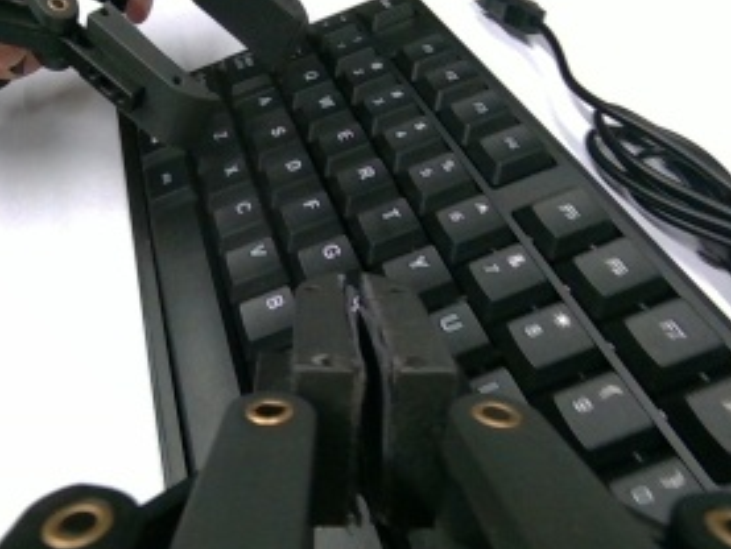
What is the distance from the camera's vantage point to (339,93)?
0.646 feet

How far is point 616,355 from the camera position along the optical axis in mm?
133

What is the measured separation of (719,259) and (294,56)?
0.151 m

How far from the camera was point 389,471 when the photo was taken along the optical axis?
73 millimetres

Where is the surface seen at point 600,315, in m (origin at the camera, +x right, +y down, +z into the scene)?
(0.052, 0.009, 0.137)

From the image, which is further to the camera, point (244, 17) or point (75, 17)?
point (244, 17)

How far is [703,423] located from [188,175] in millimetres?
153

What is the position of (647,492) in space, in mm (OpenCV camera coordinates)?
(51, 40, 111)

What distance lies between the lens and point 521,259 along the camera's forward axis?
0.475ft

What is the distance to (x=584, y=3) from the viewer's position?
244mm

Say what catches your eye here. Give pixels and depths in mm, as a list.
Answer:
- black keyboard (354,186): 169 mm

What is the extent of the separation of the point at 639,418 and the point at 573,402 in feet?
0.039

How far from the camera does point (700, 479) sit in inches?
4.48

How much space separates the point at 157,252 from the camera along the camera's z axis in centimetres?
16.8

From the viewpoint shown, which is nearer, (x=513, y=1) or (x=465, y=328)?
(x=465, y=328)

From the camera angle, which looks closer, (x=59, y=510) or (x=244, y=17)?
(x=59, y=510)

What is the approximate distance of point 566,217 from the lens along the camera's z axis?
0.150 m
